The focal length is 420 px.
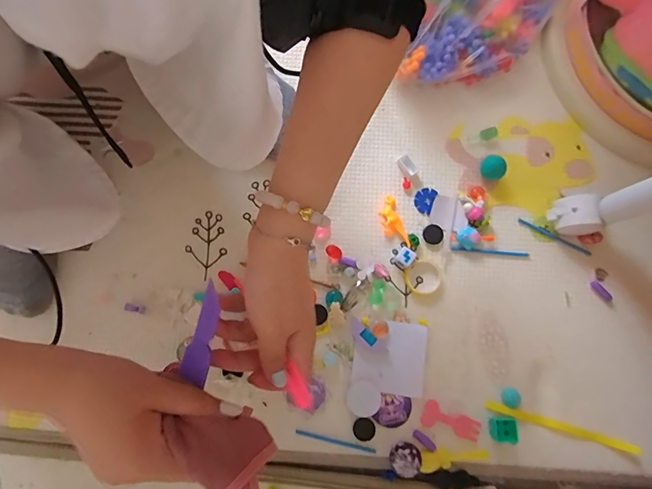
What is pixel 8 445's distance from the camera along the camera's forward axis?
39.0 centimetres

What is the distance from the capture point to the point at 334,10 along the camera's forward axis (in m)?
0.255

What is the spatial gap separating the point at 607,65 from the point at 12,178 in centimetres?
56.3

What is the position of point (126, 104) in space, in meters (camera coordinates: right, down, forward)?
(-0.229, -0.160, 0.470)

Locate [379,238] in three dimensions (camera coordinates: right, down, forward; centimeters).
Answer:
(5.5, -0.6, 45.7)

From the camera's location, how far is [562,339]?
1.452ft

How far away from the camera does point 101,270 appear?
0.431 meters

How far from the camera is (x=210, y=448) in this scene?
0.804 ft

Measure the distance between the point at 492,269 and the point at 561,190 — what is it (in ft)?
0.382

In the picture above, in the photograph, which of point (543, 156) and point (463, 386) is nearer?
point (463, 386)

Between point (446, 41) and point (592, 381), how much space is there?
37.2 centimetres

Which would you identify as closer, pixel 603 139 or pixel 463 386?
pixel 463 386

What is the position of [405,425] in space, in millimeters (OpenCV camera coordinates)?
(75, 175, 417)

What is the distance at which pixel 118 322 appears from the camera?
41.5cm

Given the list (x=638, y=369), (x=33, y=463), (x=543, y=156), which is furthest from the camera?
(x=543, y=156)

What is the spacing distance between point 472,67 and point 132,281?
436 millimetres

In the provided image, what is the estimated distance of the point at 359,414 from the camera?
1.356ft

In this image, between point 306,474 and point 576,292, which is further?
point 576,292

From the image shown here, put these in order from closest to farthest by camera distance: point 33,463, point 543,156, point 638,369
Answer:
1. point 33,463
2. point 638,369
3. point 543,156

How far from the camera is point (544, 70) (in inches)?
19.88

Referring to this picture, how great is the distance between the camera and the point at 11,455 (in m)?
0.390

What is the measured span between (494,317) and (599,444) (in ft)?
0.479

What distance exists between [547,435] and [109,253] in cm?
47.4
